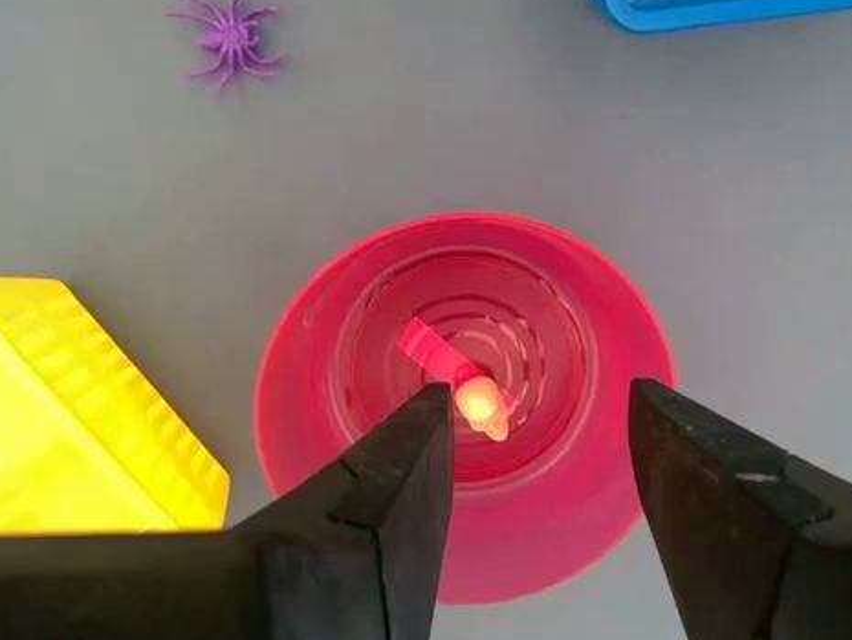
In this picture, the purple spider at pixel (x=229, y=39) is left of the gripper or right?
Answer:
Left.
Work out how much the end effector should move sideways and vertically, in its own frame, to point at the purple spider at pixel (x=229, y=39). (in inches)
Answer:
Left by 3.4 inches, up by 2.8 inches.
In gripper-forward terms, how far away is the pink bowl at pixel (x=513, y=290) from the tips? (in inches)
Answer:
3.7 inches.
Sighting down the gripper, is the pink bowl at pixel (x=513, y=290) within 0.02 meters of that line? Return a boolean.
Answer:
True
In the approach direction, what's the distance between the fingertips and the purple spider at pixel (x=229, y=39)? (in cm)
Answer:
9.8 centimeters.
